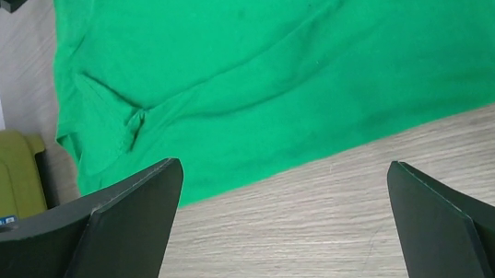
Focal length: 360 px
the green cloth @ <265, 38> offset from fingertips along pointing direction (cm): 18
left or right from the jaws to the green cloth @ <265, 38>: left
